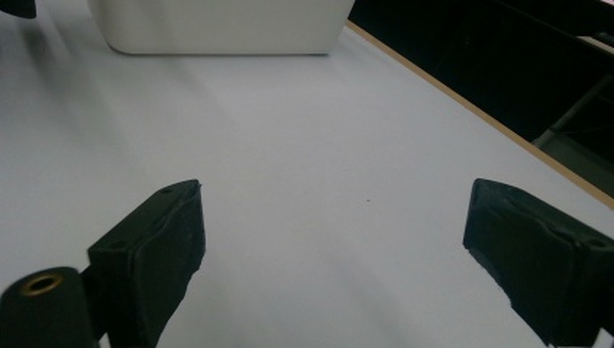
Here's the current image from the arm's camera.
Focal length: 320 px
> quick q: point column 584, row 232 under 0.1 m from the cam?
yes
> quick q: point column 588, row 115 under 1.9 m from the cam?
yes
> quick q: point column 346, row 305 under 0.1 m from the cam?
no
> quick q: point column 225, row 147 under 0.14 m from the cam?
no
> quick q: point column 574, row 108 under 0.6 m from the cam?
no
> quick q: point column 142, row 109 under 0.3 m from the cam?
yes
